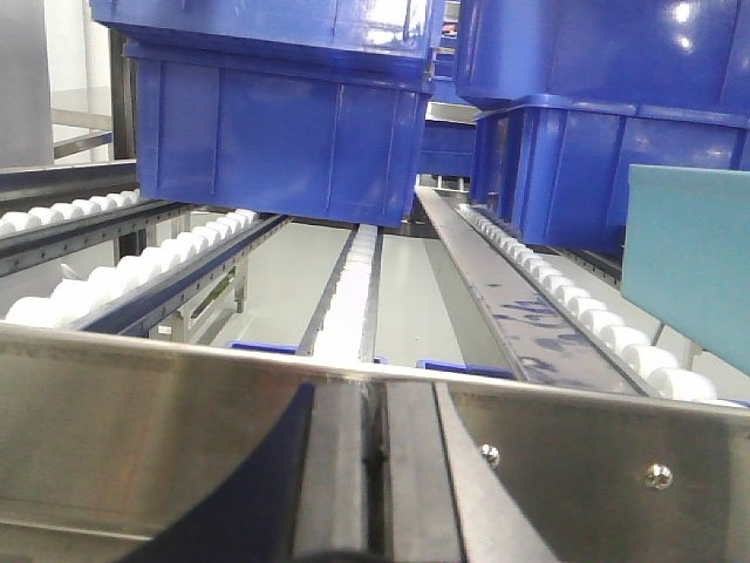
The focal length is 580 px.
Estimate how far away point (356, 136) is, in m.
0.680
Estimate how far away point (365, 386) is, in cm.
10.6
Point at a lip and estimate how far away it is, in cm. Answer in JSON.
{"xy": [152, 434], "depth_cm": 19.9}
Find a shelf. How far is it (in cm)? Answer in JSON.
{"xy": [475, 282], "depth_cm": 45.3}
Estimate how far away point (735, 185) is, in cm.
34.6
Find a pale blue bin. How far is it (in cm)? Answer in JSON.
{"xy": [693, 252], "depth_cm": 39.0}
